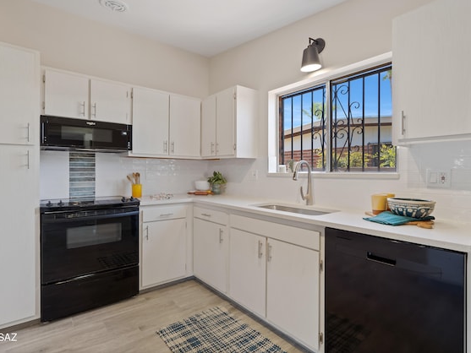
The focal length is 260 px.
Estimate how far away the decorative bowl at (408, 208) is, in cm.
152.9
